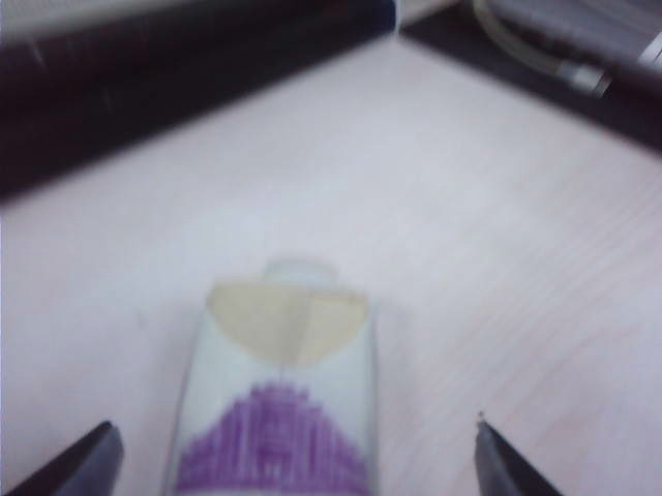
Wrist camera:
[INFO] the packet @ <277, 413> fingertip range (cm): 2
[INFO] fingertip-to-beige tissue @ <286, 322> distance (cm): 4
